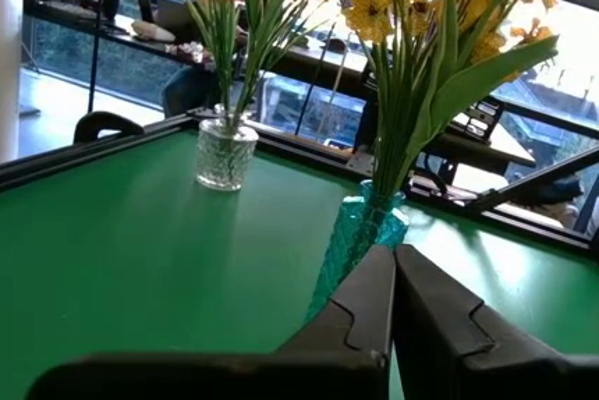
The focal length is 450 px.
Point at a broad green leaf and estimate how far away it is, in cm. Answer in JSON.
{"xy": [472, 84], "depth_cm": 27.3}
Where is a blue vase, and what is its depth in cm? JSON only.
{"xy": [372, 223], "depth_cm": 33.4}
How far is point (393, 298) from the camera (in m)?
0.081
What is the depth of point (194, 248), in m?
0.451
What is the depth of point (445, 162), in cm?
107.3
